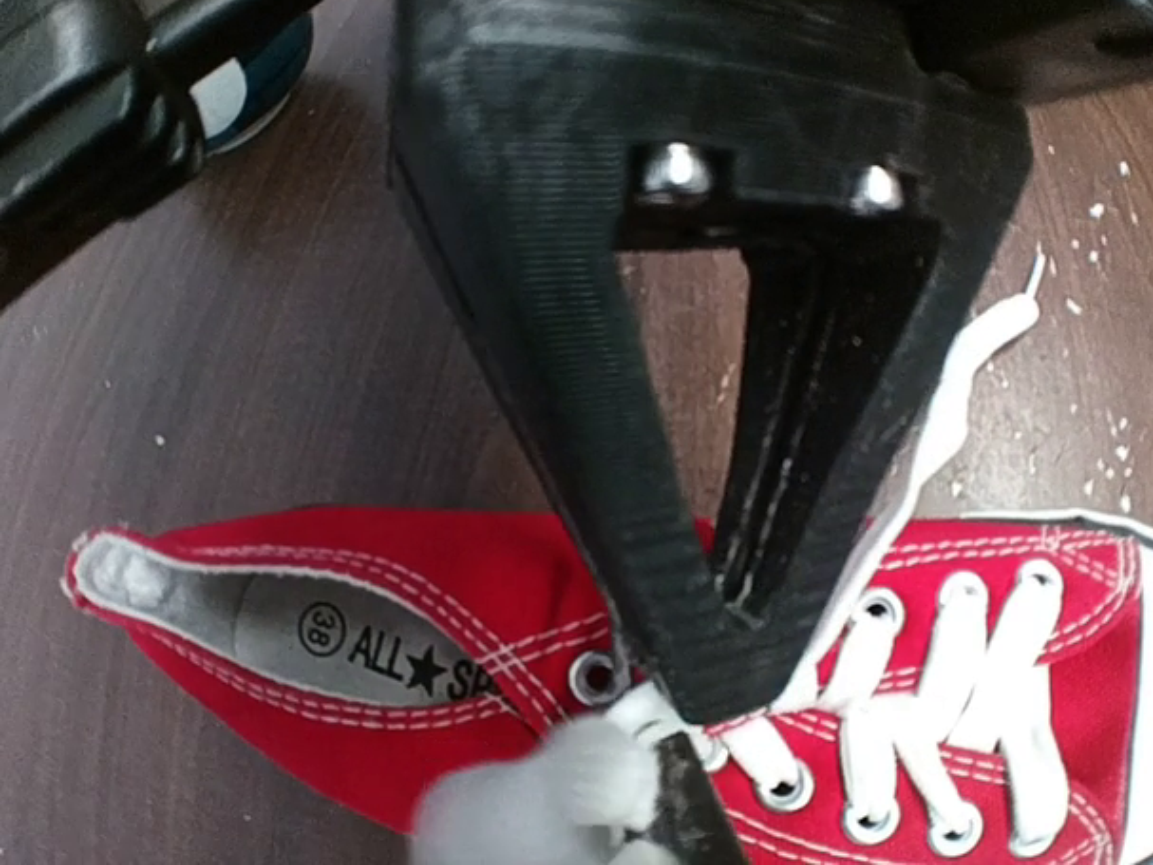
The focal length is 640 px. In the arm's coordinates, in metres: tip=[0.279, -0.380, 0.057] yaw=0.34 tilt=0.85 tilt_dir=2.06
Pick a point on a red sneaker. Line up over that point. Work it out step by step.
Red sneaker: at (1011, 711)
Where the gripper would land: (631, 760)
Gap right in the picture ≈ 0.065 m
Gap up in the picture ≈ 0.003 m
Picture right, in the arm's axes = (cos(yaw), sin(yaw)) = (cos(0.34), sin(0.34)) = (0.943, 0.333)
Picture up, in the arm's axes = (-sin(yaw), cos(yaw)) = (-0.333, 0.943)
Move = gap right * picture right + gap up * picture up = 0.065 * (0.943, 0.333) + 0.003 * (-0.333, 0.943) = (0.060, 0.024) m
Target = tip + move = (0.279, -0.380) + (0.060, 0.024) = (0.339, -0.356) m
Distance to move = sqrt(0.060^2 + 0.024^2) = 0.065 m
Lined up before the move (within 0.02 m)? 0.065 >= 0.02, so no
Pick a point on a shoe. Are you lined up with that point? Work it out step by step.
Shoe: at (238, 96)
Where the gripper would land: (631, 760)
Gap right in the picture ≈ -0.162 m
Gap up in the picture ≈ 0.214 m
Picture right, in the arm's axes = (cos(yaw), sin(yaw)) = (cos(0.34), sin(0.34)) = (0.943, 0.333)
Picture up, in the arm's axes = (-sin(yaw), cos(yaw)) = (-0.333, 0.943)
Move = gap right * picture right + gap up * picture up = -0.162 * (0.943, 0.333) + 0.214 * (-0.333, 0.943) = (-0.224, 0.148) m
Target = tip + move = (0.279, -0.380) + (-0.224, 0.148) = (0.055, -0.232) m
Distance to move = sqrt((-0.224)^2 + 0.148^2) = 0.268 m
Lined up (within 0.02 m)? 0.268 >= 0.02, so no
